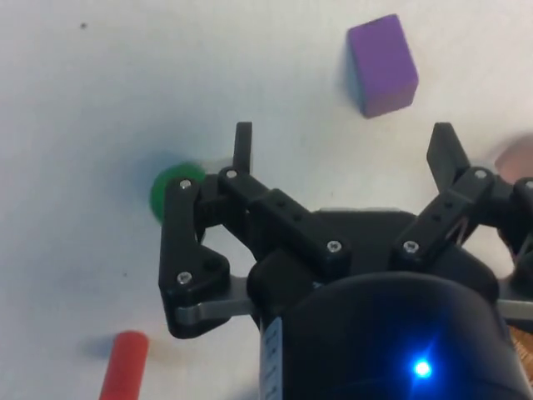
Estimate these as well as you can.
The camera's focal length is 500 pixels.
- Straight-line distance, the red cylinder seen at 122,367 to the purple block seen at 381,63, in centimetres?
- roughly 29.4 cm
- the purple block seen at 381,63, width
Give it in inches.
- Something like 1.1 in.
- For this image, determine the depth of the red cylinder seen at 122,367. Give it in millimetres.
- Looks like 398 mm.
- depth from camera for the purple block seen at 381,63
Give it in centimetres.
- It's about 27.6 cm away.
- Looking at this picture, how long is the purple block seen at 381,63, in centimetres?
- I'd put the purple block seen at 381,63 at 5.4 cm.
